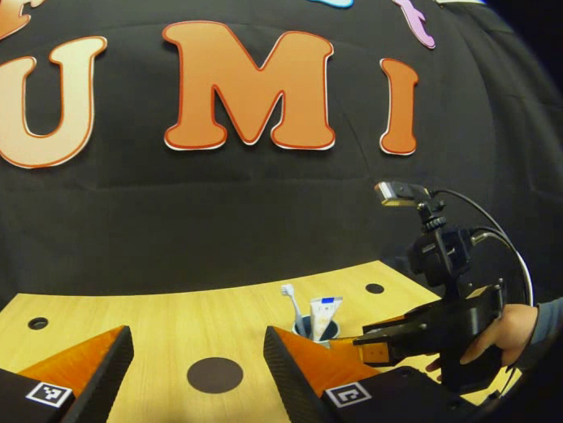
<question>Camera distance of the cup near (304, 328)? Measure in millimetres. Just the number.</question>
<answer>419</answer>
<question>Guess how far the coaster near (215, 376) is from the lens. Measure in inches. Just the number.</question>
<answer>14.5</answer>
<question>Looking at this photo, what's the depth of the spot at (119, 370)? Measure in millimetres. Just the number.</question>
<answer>92</answer>
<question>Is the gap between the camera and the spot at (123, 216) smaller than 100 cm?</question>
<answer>yep</answer>
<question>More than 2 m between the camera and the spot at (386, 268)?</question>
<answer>nope</answer>
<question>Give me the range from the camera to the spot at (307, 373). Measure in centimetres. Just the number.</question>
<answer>9.9</answer>
